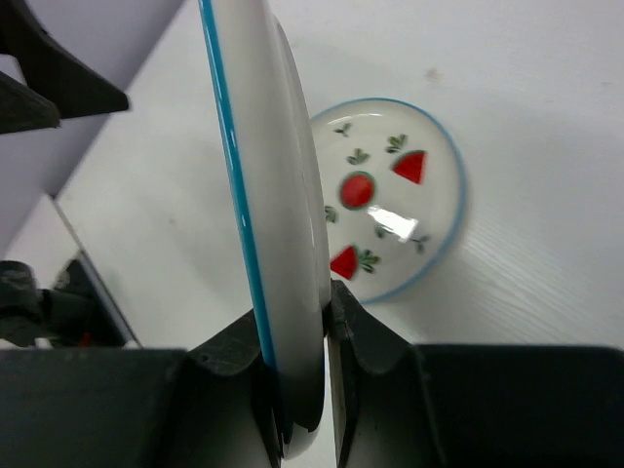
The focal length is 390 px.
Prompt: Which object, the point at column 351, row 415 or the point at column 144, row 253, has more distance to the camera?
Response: the point at column 144, row 253

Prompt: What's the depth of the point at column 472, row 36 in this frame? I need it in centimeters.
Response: 36.1 cm

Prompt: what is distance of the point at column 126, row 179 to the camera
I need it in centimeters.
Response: 57.6 cm

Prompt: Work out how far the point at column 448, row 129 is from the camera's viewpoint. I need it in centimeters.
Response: 34.9 cm

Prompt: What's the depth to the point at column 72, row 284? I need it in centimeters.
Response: 55.6 cm

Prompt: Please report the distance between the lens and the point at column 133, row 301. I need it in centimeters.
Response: 49.6 cm

